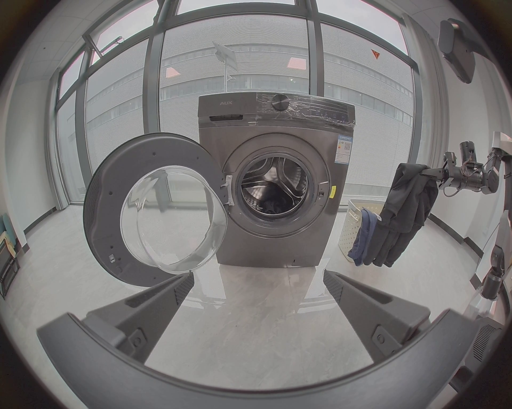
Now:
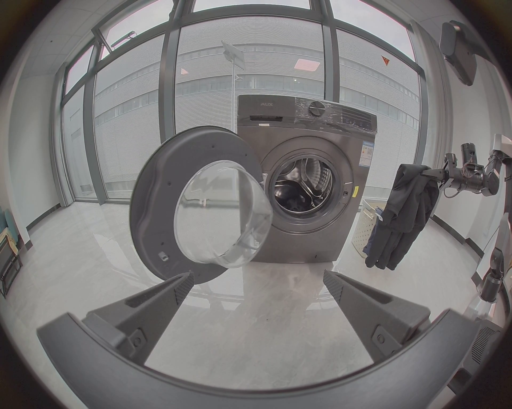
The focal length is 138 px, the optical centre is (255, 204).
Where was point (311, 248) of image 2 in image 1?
[288, 252]
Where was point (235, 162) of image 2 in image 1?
[185, 167]
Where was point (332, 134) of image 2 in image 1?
[302, 129]
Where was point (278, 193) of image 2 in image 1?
[259, 195]
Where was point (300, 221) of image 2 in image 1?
[275, 224]
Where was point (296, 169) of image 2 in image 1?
[274, 169]
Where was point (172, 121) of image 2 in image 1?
[157, 124]
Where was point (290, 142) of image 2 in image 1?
[254, 140]
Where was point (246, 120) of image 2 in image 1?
[207, 121]
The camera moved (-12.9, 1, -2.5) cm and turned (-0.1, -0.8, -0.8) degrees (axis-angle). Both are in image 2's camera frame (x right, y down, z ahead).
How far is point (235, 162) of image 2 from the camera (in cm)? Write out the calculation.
In image 1: (185, 167)
Lens distortion: too large to triangulate
Estimated depth ≈ 37.2 cm
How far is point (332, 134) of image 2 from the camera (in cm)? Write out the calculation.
In image 1: (302, 129)
Lens distortion: too large to triangulate
Estimated depth ≈ 45.6 cm
